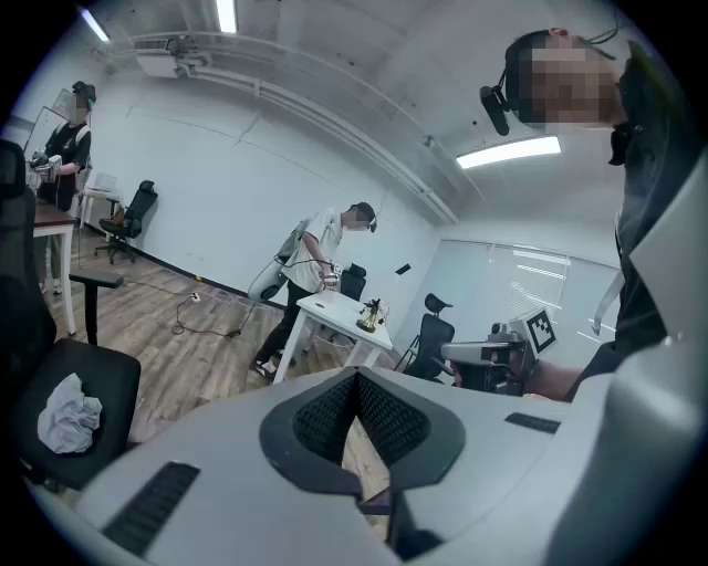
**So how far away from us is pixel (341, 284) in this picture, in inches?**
roughly 101.3 in

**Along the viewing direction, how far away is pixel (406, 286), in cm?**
roughly 328.2 cm

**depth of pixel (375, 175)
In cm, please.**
roughly 260.3 cm

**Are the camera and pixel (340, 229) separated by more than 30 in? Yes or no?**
yes

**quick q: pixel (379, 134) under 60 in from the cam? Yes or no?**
no

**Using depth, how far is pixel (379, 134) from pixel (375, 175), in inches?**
roughly 27.4 in

